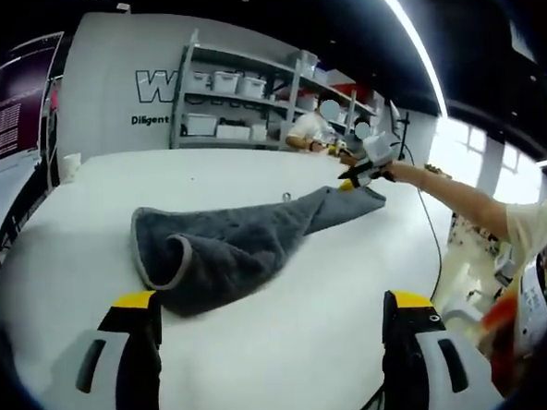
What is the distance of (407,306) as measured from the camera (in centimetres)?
7.5

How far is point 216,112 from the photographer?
2.554 meters

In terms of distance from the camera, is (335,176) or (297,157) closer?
(335,176)

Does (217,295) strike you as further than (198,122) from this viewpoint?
No

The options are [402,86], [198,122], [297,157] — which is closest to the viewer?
[297,157]

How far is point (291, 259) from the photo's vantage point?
0.907ft

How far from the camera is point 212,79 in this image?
190.4cm

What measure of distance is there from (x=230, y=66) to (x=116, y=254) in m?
3.012

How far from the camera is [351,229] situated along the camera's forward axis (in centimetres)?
40.1

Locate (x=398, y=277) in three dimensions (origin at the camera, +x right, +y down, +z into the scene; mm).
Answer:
(207, 118, 259)

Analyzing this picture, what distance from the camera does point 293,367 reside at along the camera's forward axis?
12.7cm

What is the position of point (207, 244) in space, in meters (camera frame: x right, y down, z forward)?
(-0.067, 0.039, 0.187)

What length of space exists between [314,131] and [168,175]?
1.425 metres

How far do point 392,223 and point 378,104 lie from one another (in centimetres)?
524.9

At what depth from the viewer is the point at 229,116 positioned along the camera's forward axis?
8.875 ft

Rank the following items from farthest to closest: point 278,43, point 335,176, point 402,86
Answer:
1. point 402,86
2. point 278,43
3. point 335,176

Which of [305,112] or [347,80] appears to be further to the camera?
[347,80]

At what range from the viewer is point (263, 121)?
10.085 feet

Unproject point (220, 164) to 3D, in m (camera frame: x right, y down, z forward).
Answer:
(-0.210, -0.160, 0.748)

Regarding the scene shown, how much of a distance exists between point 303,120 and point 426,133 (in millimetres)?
4886

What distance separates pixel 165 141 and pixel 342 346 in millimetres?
2787

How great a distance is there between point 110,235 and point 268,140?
265.0 centimetres

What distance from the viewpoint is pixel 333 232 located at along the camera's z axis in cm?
37.6
